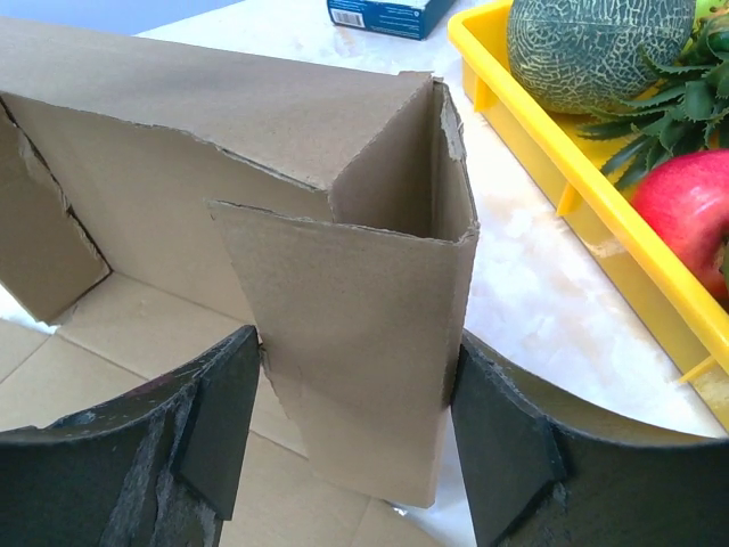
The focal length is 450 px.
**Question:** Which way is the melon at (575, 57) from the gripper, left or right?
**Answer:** right

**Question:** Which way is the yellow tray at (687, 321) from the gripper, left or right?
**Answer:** right

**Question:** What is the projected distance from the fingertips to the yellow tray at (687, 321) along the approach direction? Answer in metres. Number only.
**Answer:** 0.036

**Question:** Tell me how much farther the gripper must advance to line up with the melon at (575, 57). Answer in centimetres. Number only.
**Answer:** 21.6

